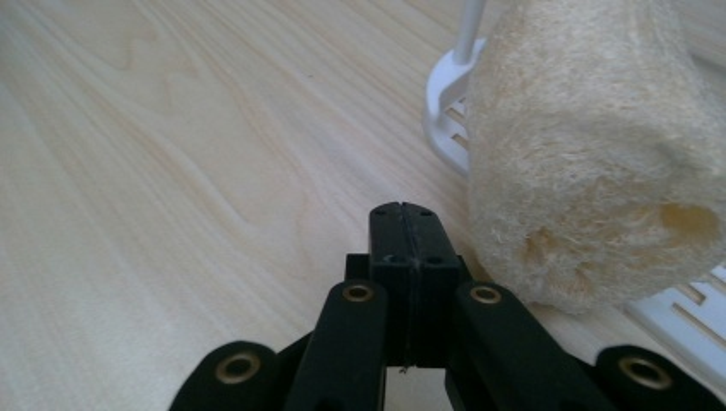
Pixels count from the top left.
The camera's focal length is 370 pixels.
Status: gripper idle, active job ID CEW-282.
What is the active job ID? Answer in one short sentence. The active job ID is CEW-282.
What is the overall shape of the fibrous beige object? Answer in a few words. Roughly cylindrical
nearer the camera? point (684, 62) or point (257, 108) point (684, 62)
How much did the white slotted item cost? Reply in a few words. Can't tell from the photo
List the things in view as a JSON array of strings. ["loofah sponge", "white slotted rack or tray", "black gripper", "light wood-grain surface"]
